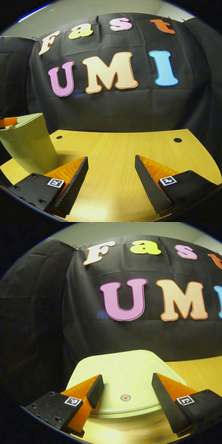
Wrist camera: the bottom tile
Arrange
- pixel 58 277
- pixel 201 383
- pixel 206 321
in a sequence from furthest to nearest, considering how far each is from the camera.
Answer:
pixel 58 277, pixel 206 321, pixel 201 383

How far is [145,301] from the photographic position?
0.54 meters

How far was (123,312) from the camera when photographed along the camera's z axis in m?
0.59

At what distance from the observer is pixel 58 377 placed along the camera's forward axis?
2.043 feet

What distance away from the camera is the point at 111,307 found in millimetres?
612

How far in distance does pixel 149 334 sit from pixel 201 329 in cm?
38.1

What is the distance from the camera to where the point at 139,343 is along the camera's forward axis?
61.4 cm

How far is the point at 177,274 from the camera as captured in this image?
0.42 meters

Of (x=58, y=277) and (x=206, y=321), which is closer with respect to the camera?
(x=206, y=321)

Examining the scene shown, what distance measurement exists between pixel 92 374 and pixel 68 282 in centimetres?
82.3

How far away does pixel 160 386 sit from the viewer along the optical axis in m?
0.10

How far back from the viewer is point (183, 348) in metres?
0.53

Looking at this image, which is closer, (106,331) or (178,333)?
(178,333)

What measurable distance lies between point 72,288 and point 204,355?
1.20 meters

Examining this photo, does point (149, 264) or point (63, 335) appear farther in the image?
point (63, 335)

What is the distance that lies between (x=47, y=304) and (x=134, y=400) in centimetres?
72.4

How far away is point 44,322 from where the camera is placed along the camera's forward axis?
21.33 inches

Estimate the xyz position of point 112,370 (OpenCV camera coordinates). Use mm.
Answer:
(1, 90, 198)

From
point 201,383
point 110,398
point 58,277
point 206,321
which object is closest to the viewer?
point 110,398

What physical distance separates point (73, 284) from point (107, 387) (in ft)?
2.69

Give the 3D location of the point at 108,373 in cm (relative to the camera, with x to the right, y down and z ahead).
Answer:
(-0.7, 9.4, 18.7)

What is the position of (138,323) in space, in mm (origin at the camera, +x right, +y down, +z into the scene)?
(165, -64, 583)

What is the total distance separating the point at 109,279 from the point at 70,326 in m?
0.49
